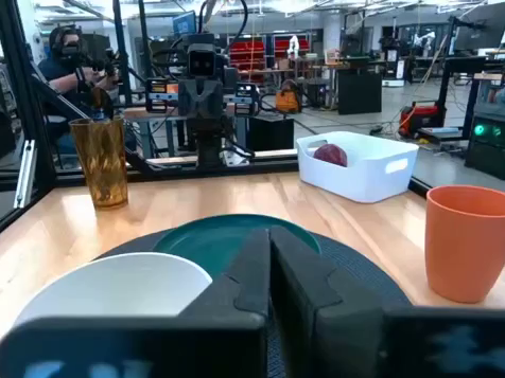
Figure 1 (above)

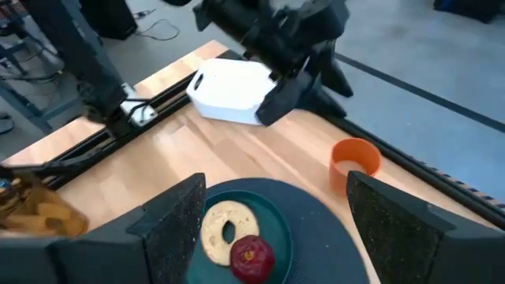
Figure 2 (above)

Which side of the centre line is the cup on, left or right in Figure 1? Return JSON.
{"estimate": "right"}
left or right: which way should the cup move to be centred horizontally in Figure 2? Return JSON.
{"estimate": "left"}
